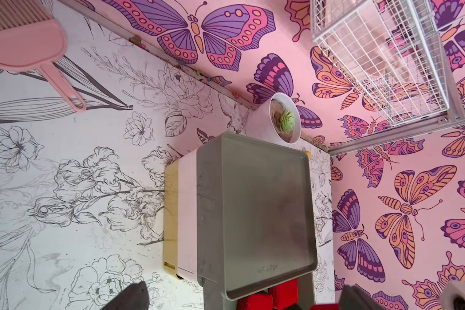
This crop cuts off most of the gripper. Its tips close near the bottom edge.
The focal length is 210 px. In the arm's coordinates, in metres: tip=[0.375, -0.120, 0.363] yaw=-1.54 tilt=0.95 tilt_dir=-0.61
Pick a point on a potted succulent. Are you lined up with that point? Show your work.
Potted succulent: pixel (272, 125)
Where the gripper would land if lowered straight down: (113, 250)
Offset right in the image ≈ 0.271 m
Offset up in the image ≈ 0.261 m
Image right, in the arm's axes = (cos(yaw), sin(yaw)) = (cos(-1.54), sin(-1.54)) = (0.031, -1.000)
Image up, in the arm's axes = (-sin(yaw), cos(yaw)) = (1.000, 0.031)
Move = offset right × image right + offset up × image up = 0.271 × (0.031, -1.000) + 0.261 × (1.000, 0.031) = (0.269, -0.263) m
New position = tip + move = (0.375, -0.120) + (0.269, -0.263) = (0.644, -0.383) m
Length of the move = √(0.269² + (-0.263)²) = 0.376 m
Lined up (within 0.02 m)? 0.376 ≥ 0.02, so no
